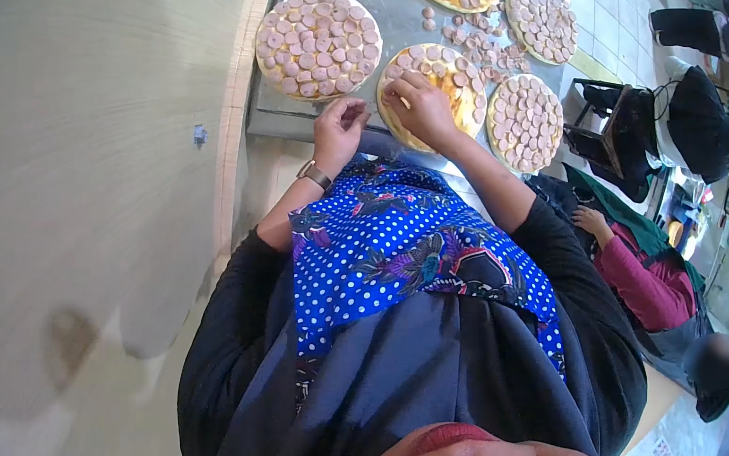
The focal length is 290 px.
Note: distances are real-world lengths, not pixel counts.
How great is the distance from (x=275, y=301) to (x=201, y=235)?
282 millimetres

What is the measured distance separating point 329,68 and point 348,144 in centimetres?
13.5

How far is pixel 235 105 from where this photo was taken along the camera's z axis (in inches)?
17.10

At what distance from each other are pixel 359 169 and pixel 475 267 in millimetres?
349

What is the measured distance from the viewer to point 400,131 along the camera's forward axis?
475mm

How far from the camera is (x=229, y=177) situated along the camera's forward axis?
0.490m

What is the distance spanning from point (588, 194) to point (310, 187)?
42.44 inches

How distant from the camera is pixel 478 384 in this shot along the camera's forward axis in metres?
0.161

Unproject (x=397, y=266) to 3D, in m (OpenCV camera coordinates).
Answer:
(0.024, 0.028, 0.209)

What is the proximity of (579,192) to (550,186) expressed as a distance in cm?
13.4

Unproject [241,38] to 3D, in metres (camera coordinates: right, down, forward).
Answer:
(-0.199, -0.318, 0.374)

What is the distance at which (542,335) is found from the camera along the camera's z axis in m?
0.179

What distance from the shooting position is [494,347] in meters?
0.175

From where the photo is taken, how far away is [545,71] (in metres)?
0.455

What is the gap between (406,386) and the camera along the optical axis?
0.549 feet

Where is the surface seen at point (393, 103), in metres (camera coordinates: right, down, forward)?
(0.047, -0.196, 0.425)

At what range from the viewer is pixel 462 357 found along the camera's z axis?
0.600ft
